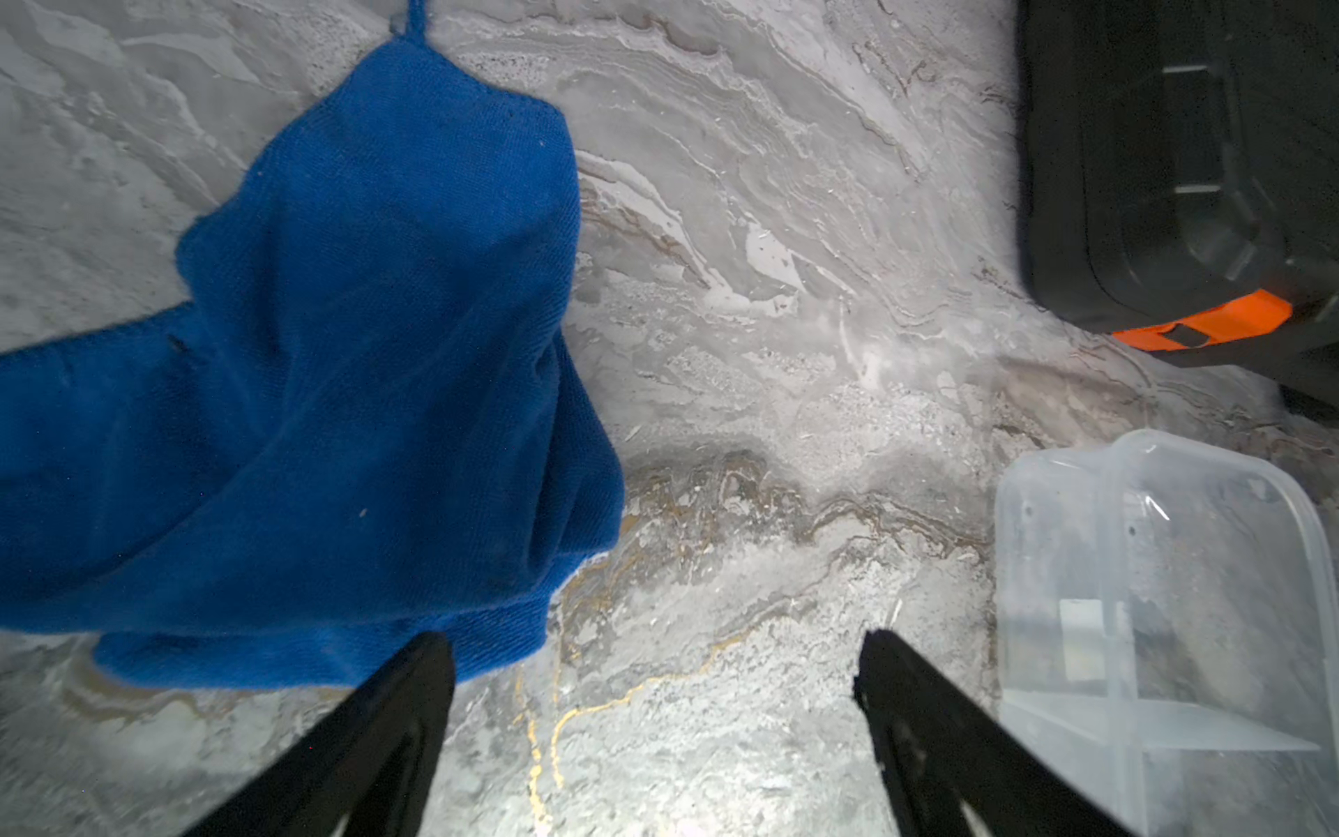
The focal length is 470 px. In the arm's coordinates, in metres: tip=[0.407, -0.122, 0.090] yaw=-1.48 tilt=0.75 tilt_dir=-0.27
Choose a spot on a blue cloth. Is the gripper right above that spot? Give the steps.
Blue cloth: pixel (309, 469)
Spot straight below the gripper: (593, 598)
Error right in the picture: about -0.088 m
Error up in the picture: about 0.040 m
Picture right, in the arm's axes = (cos(yaw), sin(yaw)) = (cos(-1.48), sin(-1.48)) = (0.091, -0.996)
Picture up, in the arm's axes = (-sin(yaw), cos(yaw)) = (0.996, 0.091)
Move = error right * picture right + error up * picture up = -0.088 * (0.091, -0.996) + 0.040 * (0.996, 0.091) = (0.032, 0.091) m
New position = tip + move = (0.407, -0.122) + (0.032, 0.091) = (0.439, -0.031) m
Length of the move = sqrt(0.032^2 + 0.091^2) = 0.096 m
Lined up (within 0.02 m)? 0.096 >= 0.02, so no
